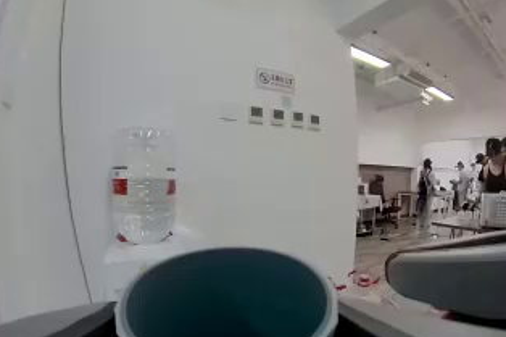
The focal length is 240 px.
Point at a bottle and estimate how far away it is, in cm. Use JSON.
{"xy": [144, 173], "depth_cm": 85.2}
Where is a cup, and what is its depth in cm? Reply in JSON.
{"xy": [226, 332], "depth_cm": 10.2}
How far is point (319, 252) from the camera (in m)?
1.471
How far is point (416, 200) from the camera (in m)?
5.180
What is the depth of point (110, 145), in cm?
101.4
